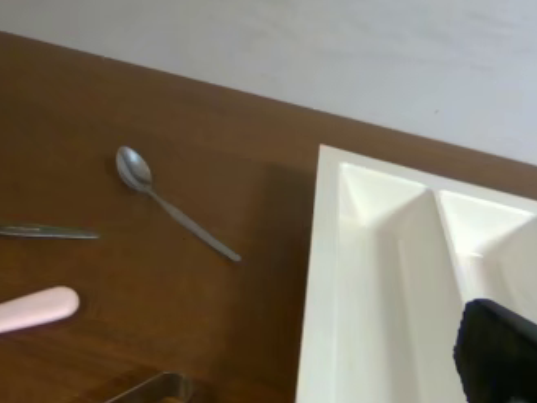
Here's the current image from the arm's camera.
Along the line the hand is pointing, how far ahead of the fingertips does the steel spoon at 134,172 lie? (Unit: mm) 312mm
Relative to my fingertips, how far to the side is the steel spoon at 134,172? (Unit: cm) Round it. Left by 6cm
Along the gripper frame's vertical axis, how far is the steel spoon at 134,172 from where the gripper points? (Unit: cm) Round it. Down by 14cm
